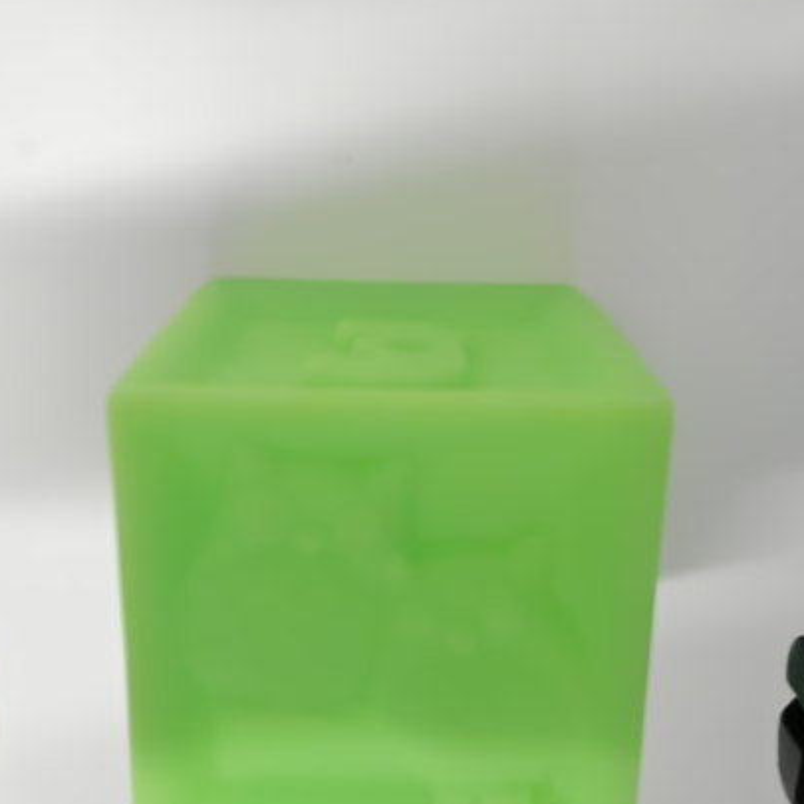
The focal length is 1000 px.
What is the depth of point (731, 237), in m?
0.144
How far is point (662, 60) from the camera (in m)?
0.137
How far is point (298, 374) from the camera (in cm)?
10.2
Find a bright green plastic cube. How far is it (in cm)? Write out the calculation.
Location: (394, 487)
Opposite edges: (123, 567), (657, 576)
Size in the image = √((657 − 123)² + (576 − 567)²) = 534 px
True size ≈ 5.3 cm
Depth = focal length × true size ÷ size in the image = 1000 × 5.3 ÷ 534 = 9.9 cm
